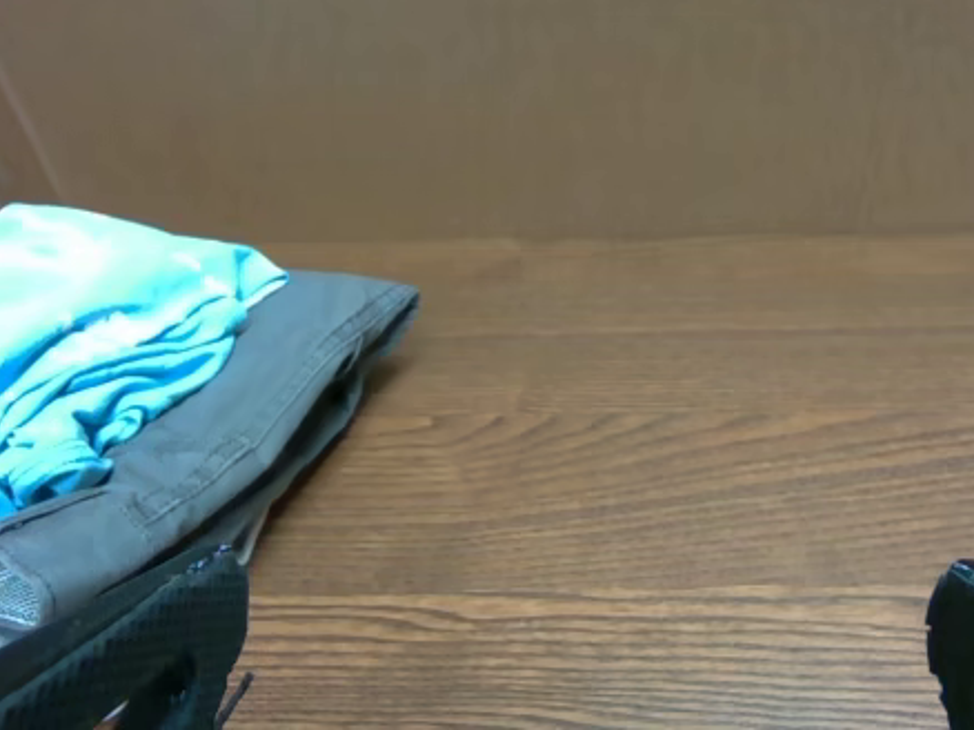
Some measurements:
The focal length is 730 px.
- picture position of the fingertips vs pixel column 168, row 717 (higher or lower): higher
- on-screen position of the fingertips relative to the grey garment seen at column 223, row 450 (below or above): below
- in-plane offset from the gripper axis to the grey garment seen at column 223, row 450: left 14.9 centimetres, then down 9.8 centimetres
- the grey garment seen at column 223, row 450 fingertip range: 24.5 centimetres
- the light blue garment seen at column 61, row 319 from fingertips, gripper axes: left 23.0 centimetres, then down 5.9 centimetres, then forward 20.8 centimetres
